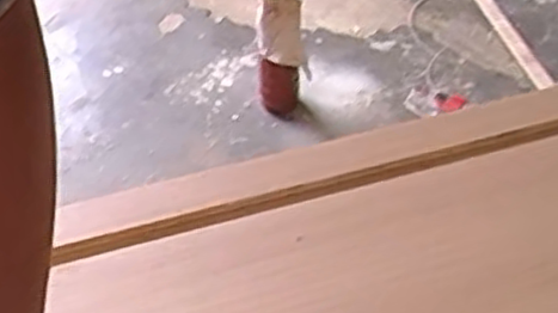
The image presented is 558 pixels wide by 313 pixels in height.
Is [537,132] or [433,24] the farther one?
[433,24]

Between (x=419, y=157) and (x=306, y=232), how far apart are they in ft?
0.436

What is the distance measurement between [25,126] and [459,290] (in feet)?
1.184

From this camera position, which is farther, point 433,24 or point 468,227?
point 433,24

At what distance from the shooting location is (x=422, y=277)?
584mm

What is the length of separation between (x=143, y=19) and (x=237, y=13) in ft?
0.780

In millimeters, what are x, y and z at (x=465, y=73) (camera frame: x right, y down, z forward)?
(421, -188, 1896)

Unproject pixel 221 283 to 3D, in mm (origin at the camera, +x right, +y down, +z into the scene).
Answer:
(-40, 88, 578)

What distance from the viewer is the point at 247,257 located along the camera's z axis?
1.964ft

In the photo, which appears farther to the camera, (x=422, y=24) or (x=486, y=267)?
(x=422, y=24)

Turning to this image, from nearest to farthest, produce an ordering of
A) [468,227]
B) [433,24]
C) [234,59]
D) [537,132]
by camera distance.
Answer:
[468,227] < [537,132] < [234,59] < [433,24]

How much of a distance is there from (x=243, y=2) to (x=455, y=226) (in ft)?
4.800

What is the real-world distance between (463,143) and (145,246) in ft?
0.908

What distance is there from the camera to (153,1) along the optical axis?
209.6cm

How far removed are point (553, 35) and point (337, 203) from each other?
158.8 cm

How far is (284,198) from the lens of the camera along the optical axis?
643 mm

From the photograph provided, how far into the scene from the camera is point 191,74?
1871mm

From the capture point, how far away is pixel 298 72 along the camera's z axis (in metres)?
1.730

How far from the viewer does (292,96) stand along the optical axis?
1775 mm

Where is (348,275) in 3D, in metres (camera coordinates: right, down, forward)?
(0.048, 0.082, 0.582)

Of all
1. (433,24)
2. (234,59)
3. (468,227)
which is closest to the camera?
(468,227)

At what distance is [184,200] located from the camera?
642 mm

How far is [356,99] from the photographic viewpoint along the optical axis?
5.938 feet
